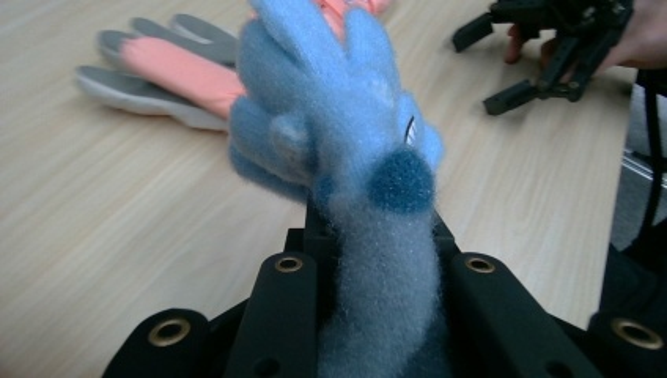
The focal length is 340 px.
Find which of point 537,224 and the small blue glove at 346,158 lies farther from the camera.
[A] the small blue glove at 346,158 [B] point 537,224
B
Seen from the camera, which is farther off, point 334,263 or point 147,96?
[A] point 147,96 [B] point 334,263
A
How far back from the lens is point 280,87?
[A] 4 inches [B] 5 inches
A
Please tell me the depth of point 422,65 as seen from the camera.
[A] 14 inches [B] 7 inches
A
What distance is point 32,353 from the camera at?
[A] 4 inches [B] 7 inches
B
Please report the distance between the lens and point 176,144.
[A] 15 inches [B] 10 inches
B
